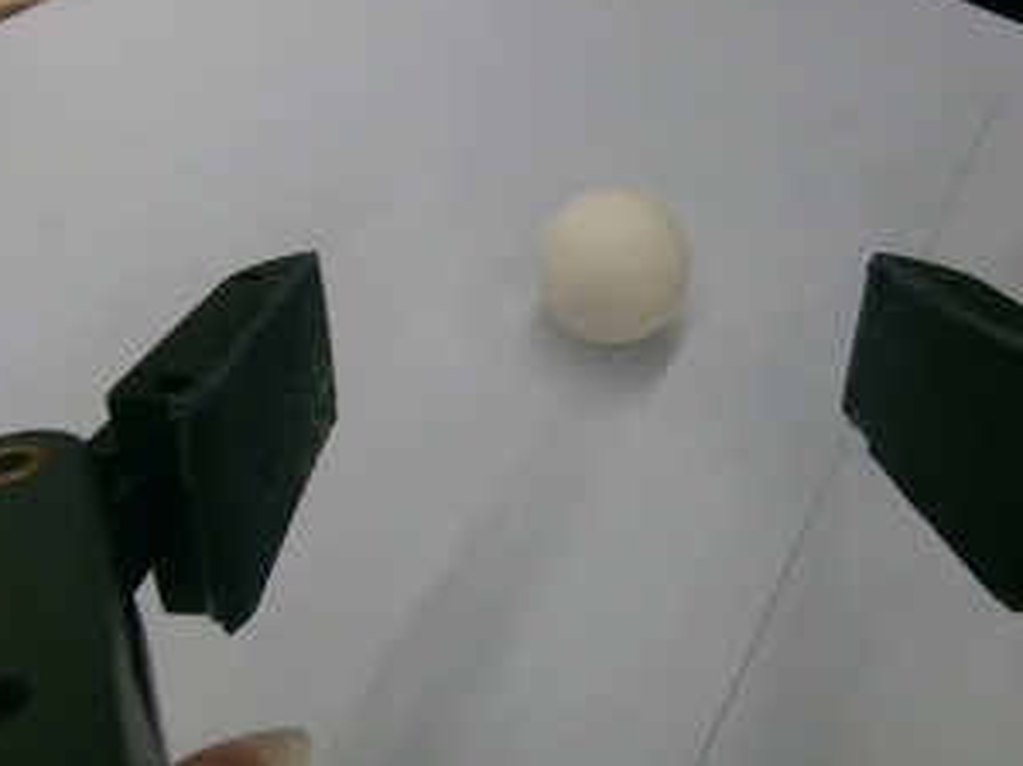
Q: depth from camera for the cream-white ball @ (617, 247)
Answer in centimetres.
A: 17.6 centimetres or so.
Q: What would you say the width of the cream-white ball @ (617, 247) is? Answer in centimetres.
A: Around 3.8 centimetres across.
